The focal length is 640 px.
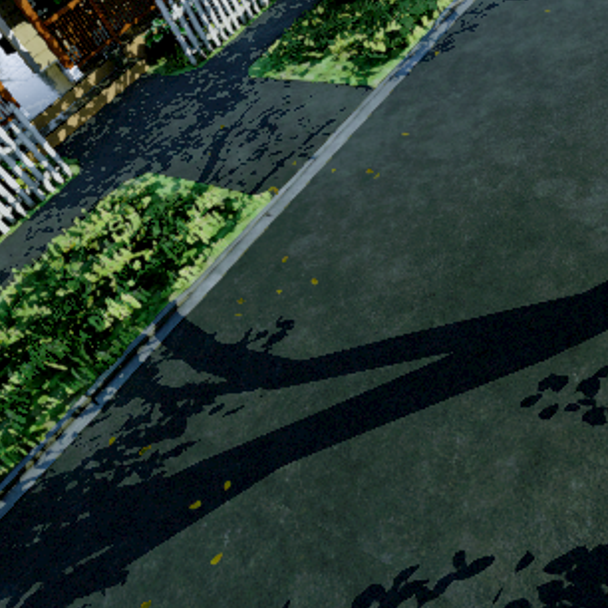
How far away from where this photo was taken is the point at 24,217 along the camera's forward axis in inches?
401

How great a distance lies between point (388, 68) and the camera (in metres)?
8.97

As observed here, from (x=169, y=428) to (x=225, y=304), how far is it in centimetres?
150

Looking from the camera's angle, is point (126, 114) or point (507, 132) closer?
point (507, 132)

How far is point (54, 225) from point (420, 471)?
7051 mm

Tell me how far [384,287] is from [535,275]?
139 cm

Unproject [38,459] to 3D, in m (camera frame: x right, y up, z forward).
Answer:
(-2.48, -1.52, 6.37)

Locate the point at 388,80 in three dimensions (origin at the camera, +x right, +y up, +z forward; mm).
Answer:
(1190, 2965, 8741)

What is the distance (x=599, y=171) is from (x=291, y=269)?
3.14 m

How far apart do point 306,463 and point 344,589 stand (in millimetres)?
1081

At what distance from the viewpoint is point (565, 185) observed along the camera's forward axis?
576 centimetres

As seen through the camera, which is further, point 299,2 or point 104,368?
point 299,2

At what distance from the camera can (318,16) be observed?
35.9 feet

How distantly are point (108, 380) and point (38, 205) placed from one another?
15.1ft

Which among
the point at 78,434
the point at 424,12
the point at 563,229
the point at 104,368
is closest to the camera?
the point at 563,229

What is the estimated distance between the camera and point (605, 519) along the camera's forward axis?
3.56 m

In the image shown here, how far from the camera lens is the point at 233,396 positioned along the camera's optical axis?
18.9ft

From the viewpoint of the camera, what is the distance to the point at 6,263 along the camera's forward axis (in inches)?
368

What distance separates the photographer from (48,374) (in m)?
7.22

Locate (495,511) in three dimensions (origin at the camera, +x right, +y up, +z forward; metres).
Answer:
(1.25, -1.36, 3.91)

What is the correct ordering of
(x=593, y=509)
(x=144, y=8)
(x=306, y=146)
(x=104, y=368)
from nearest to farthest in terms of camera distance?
(x=593, y=509) → (x=104, y=368) → (x=306, y=146) → (x=144, y=8)

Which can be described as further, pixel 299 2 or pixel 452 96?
pixel 299 2

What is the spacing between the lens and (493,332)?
4.93 m
